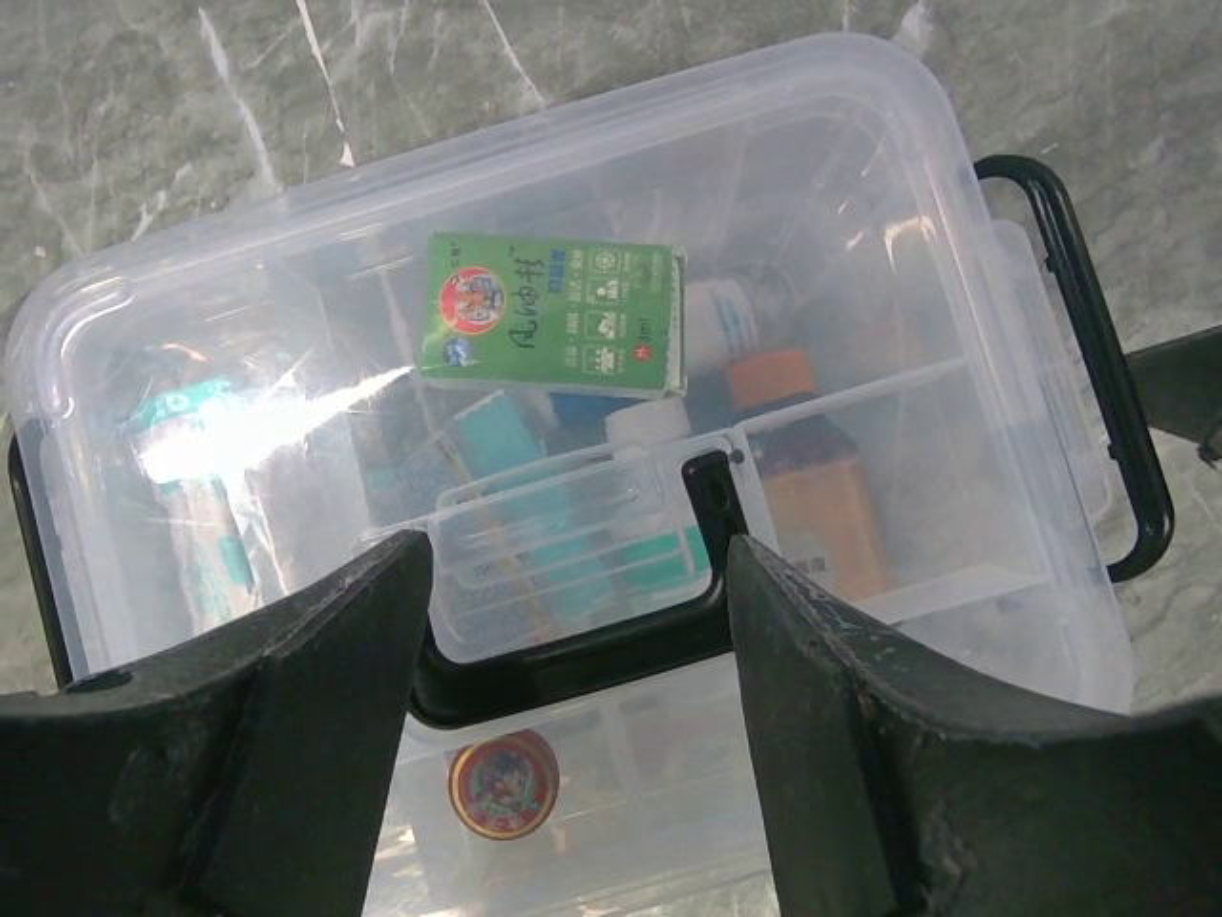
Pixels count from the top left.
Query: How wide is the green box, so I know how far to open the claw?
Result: approximately 3.3 cm
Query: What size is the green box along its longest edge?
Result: approximately 5.6 cm
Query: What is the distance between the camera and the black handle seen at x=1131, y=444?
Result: approximately 16.9 cm
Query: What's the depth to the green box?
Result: approximately 16.5 cm
